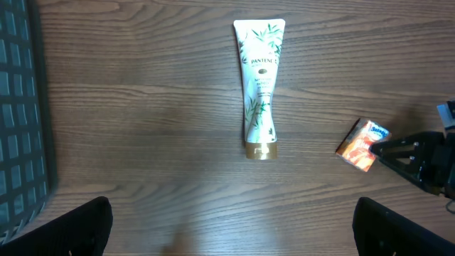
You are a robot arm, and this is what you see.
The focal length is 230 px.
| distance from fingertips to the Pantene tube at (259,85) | 0.27 meters. |
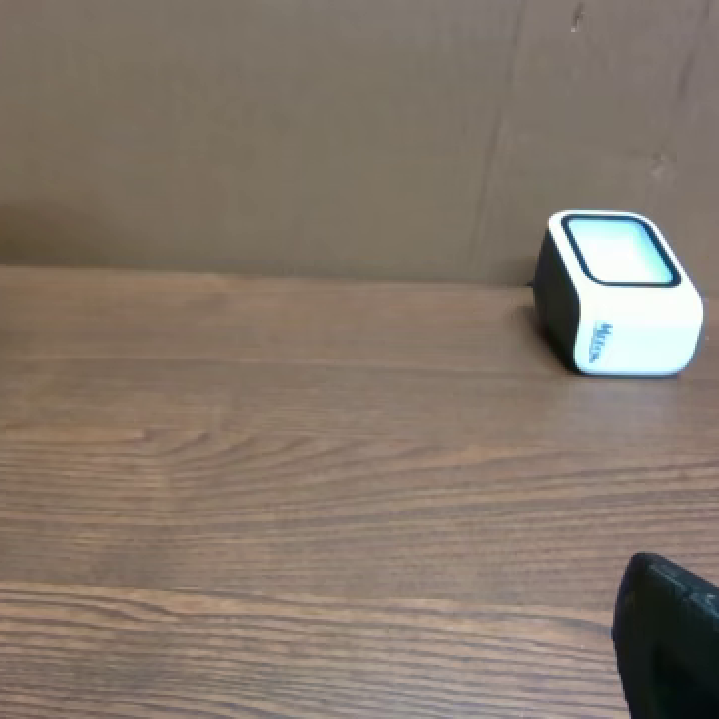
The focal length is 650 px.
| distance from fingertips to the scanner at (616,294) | 0.44 meters. |
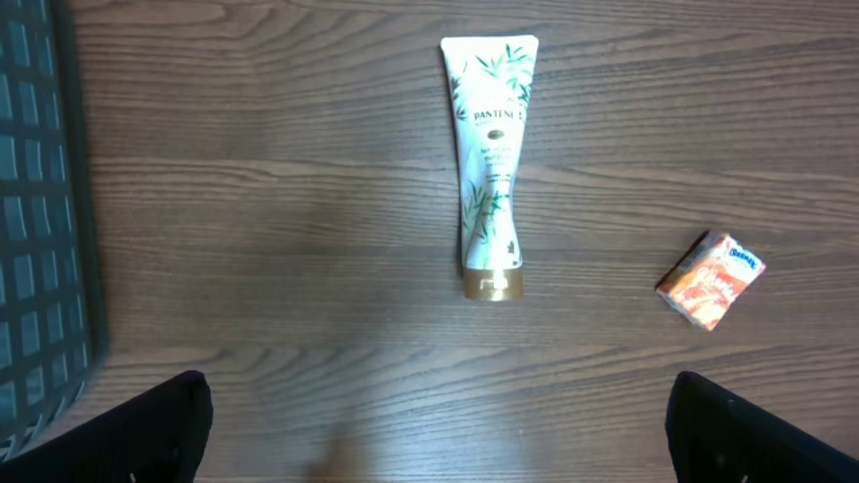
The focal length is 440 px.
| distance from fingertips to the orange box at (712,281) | 0.35 meters. |
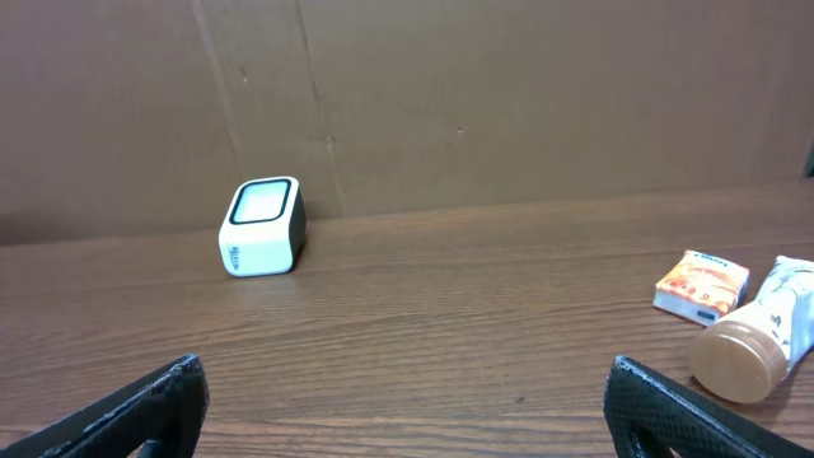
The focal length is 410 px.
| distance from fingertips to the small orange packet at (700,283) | 0.36 meters. |
